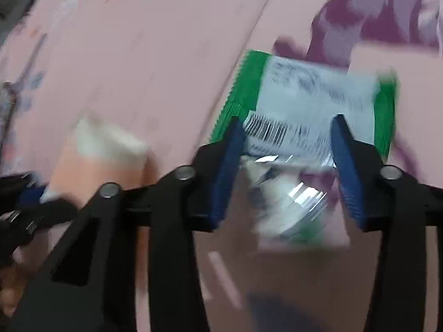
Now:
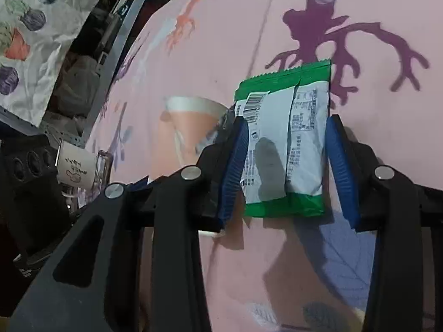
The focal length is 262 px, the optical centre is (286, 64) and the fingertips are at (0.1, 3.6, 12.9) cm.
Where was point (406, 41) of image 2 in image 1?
[416, 158]
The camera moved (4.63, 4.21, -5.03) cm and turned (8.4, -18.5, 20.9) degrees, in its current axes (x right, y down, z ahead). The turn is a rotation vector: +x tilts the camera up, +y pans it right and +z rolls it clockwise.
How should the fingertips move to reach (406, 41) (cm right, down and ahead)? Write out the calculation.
Same point in image 1: (416, 158)
Lens distortion: too large to triangulate
Depth ≈ 12.6 cm
Right of the camera ≈ 6.2 cm
Down from the camera ≈ -1.2 cm
Offset = (right, down, depth) - fingertips = (6.2, -1.2, 12.6) - (0.1, 3.6, 12.9) = (6.1, -4.8, -0.3) cm
Would the fingertips close on that exact spot? no
